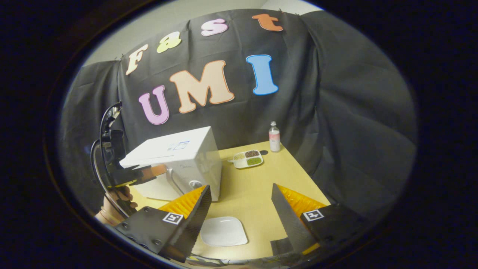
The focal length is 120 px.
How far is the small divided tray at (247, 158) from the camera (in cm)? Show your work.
Real size ~ 16.6 cm
Edges: (232, 162), (262, 156)
Apparent size = sqrt((262 - 232)**2 + (162 - 156)**2) = 31 px
Distance from the camera = focal length * real size / apparent size = 120 * 16.6 / 31 = 64.3 cm
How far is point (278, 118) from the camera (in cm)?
73.5
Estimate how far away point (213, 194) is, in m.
0.365
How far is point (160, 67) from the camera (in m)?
0.552
